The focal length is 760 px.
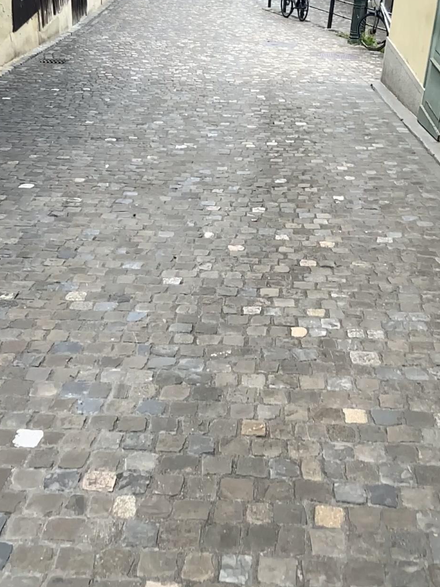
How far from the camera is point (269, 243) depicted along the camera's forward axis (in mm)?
4102

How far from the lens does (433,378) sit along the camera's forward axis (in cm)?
279

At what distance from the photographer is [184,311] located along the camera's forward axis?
332 centimetres

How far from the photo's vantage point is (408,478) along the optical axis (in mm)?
2257

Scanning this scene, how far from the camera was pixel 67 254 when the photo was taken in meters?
3.92

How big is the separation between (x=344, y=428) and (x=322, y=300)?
1.03 meters

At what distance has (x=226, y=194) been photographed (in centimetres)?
494

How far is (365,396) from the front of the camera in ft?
8.80

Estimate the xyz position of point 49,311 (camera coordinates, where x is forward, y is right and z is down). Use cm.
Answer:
(328, -73, 7)

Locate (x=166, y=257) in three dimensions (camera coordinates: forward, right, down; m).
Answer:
(3.89, -0.27, -0.18)

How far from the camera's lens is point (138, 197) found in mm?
4839

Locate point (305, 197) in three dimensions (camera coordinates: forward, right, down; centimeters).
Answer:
(491, 56, -63)

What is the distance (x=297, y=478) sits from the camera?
2260 mm
